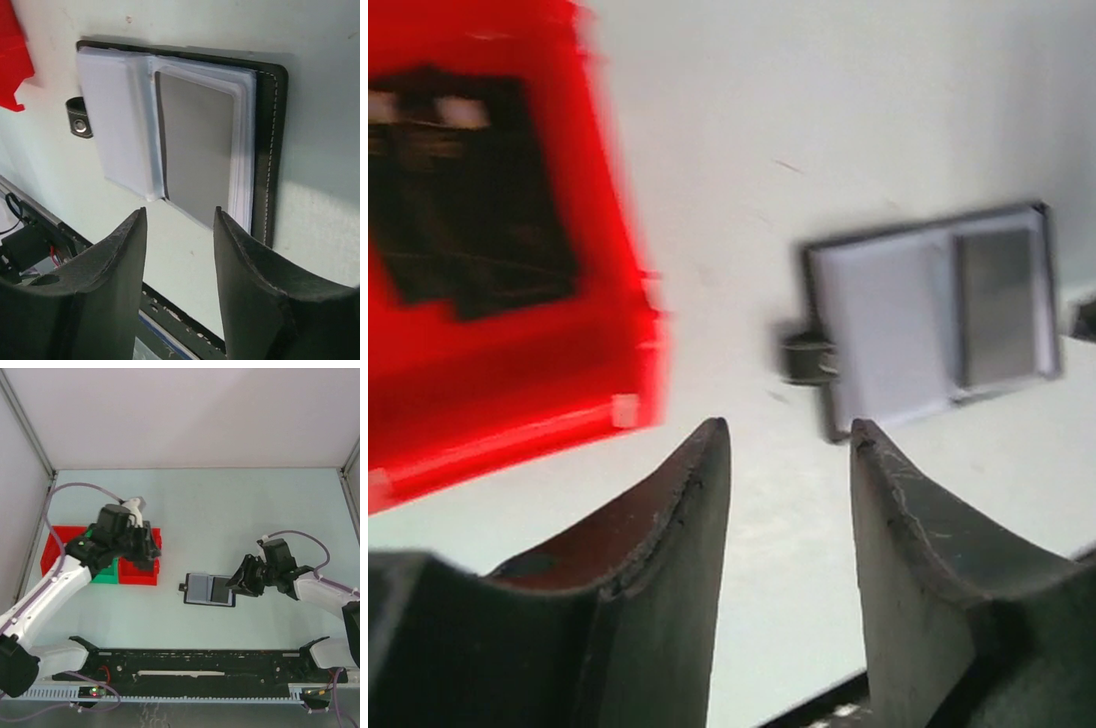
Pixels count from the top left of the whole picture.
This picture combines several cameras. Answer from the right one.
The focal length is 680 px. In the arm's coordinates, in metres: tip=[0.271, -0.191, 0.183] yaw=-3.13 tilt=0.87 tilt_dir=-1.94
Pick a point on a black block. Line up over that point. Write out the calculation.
Black block: pixel (450, 210)
Where the gripper would land: (669, 375)
Error right in the picture ≈ -0.074 m
Error up in the picture ≈ 0.064 m
Picture right, in the arm's axes = (cos(yaw), sin(yaw)) = (cos(-3.13), sin(-3.13)) = (-1.000, -0.012)
Picture up, in the arm's axes = (-sin(yaw), cos(yaw)) = (0.012, -1.000)
Move = error right × picture right + error up × picture up = -0.074 × (-1.000, -0.012) + 0.064 × (0.012, -1.000) = (0.075, -0.063) m
Goal = tip + move = (0.271, -0.191) + (0.075, -0.063) = (0.346, -0.254) m
Distance to move = √(0.075² + (-0.063)²) = 0.098 m
Lined up to begin with (within 0.02 m)? 0.098 ≥ 0.02, so no
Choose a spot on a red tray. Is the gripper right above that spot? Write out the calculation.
Red tray: pixel (520, 375)
Where the gripper would land: (669, 375)
Error right in the picture ≈ -0.050 m
Error up in the picture ≈ -0.003 m
Picture right, in the arm's axes = (cos(yaw), sin(yaw)) = (cos(-3.13), sin(-3.13)) = (-1.000, -0.012)
Picture up, in the arm's axes = (-sin(yaw), cos(yaw)) = (0.012, -1.000)
Move = error right × picture right + error up × picture up = -0.050 × (-1.000, -0.012) + (-0.003) × (0.012, -1.000) = (0.050, 0.004) m
Goal = tip + move = (0.271, -0.191) + (0.050, 0.004) = (0.321, -0.187) m
Distance to move = √(0.050² + 0.004²) = 0.050 m
Lined up (within 0.02 m)? 0.050 ≥ 0.02, so no
